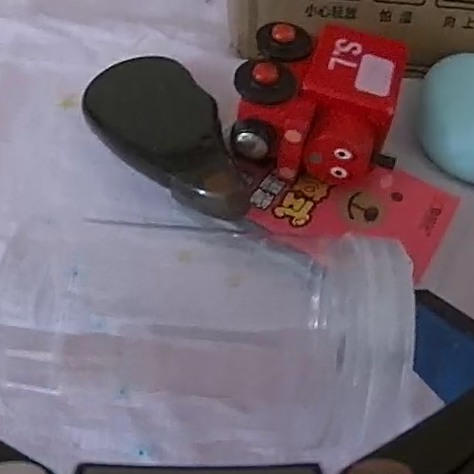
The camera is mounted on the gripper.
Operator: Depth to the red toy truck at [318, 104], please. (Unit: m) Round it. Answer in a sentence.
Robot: The estimated depth of the red toy truck at [318, 104] from the camera is 0.18 m.
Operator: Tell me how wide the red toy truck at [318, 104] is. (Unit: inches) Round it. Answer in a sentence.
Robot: The width across the red toy truck at [318, 104] works out to 2 in.
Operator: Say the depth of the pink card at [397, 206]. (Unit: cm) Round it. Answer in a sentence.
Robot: The range from the camera to the pink card at [397, 206] is 19 cm.
